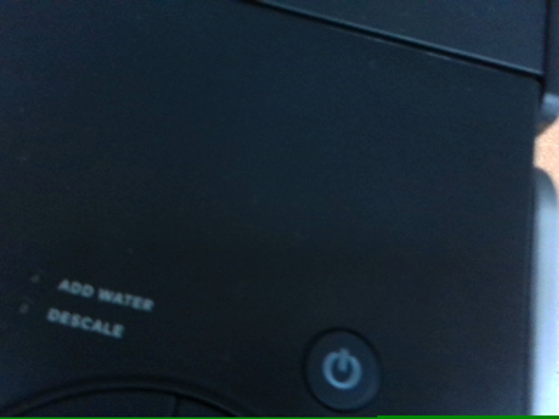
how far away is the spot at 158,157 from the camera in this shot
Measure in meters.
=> Approximately 0.093 meters.
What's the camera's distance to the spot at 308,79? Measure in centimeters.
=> Approximately 10.2 centimeters.
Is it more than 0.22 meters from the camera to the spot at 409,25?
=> No.
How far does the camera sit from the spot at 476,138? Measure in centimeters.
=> Approximately 10.1 centimeters.
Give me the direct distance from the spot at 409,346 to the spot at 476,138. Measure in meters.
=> Approximately 0.041 meters.
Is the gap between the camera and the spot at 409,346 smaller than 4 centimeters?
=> No.
